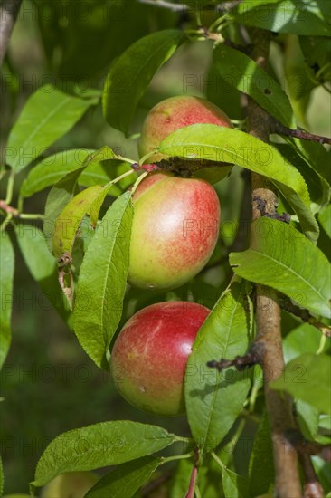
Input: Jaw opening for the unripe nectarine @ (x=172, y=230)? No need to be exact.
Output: 5 centimeters
